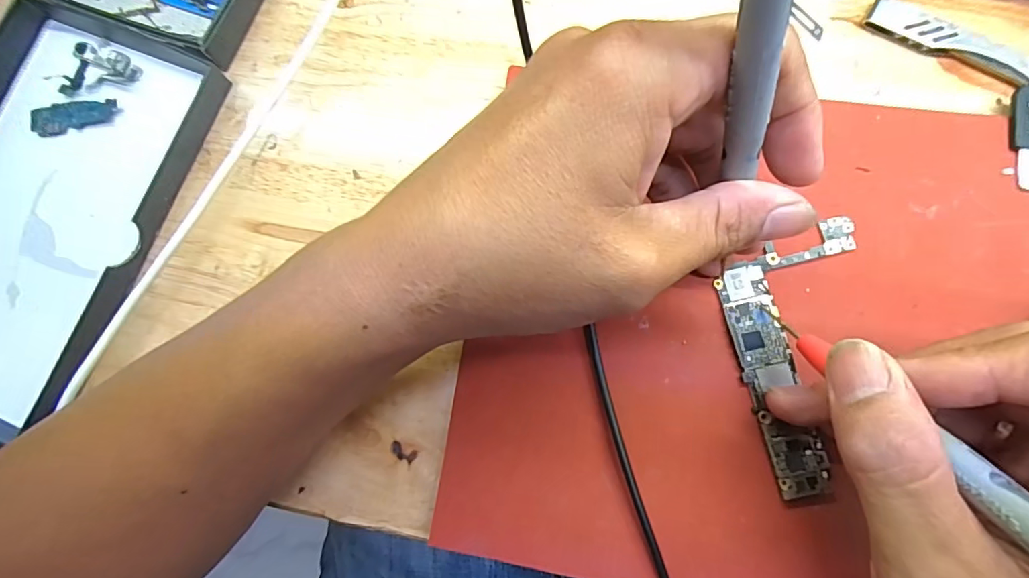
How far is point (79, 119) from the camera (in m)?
0.228
